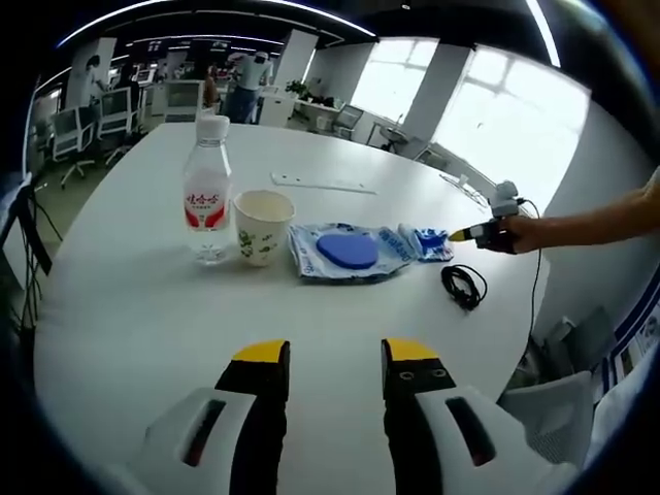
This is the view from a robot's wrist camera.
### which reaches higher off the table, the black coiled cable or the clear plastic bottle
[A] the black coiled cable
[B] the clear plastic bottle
B

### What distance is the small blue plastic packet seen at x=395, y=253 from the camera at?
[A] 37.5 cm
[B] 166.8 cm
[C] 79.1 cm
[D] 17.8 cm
A

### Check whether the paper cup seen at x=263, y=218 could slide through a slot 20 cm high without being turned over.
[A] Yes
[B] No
A

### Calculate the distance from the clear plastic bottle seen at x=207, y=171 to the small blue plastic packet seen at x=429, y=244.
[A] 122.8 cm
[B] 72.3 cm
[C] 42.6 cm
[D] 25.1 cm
C

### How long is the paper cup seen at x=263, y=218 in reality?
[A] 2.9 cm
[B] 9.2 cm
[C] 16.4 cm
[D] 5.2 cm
B

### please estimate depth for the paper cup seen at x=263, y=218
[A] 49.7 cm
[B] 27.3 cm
B

